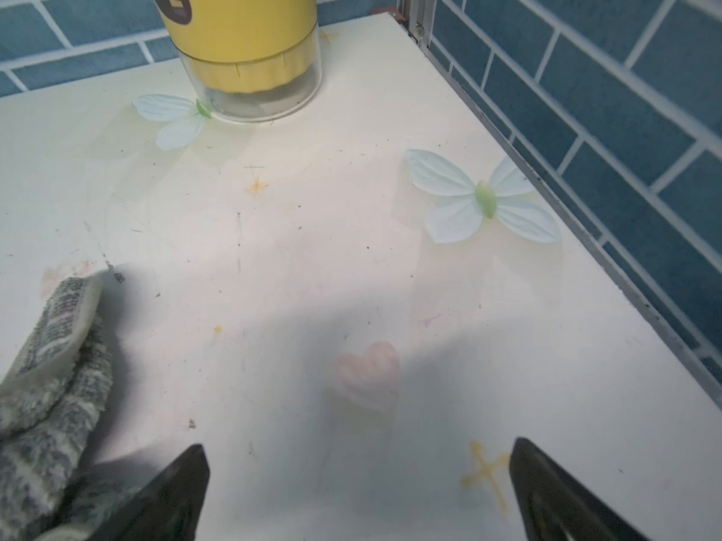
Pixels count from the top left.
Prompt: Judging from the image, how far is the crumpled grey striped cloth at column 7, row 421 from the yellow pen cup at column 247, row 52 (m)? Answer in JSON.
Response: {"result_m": 0.220}

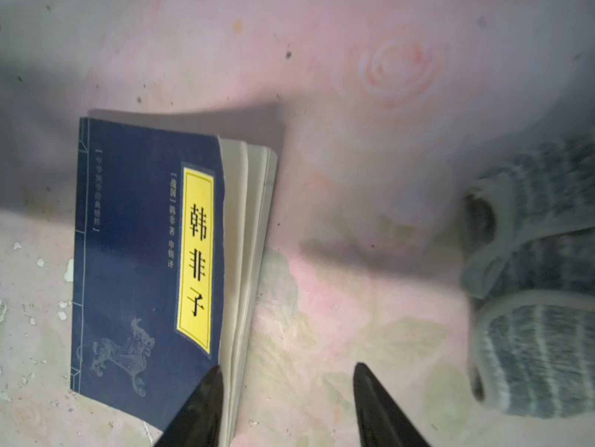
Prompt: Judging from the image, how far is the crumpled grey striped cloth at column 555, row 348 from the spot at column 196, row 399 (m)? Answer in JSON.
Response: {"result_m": 0.159}

